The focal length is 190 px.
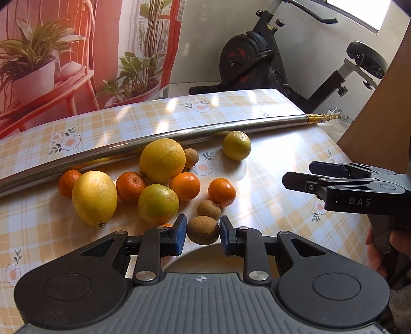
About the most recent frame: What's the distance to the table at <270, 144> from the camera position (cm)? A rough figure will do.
36
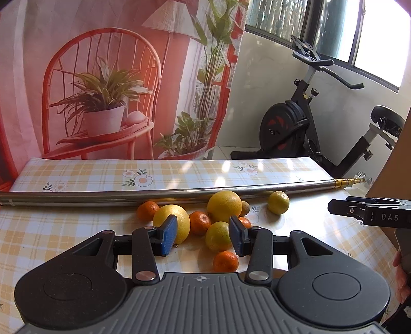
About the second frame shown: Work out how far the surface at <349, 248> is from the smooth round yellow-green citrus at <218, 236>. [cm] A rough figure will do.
31
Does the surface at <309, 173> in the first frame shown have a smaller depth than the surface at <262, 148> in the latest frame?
yes
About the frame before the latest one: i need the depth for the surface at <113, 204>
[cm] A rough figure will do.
19
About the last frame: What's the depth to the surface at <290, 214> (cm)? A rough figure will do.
37
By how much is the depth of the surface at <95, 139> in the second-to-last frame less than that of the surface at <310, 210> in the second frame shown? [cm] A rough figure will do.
11
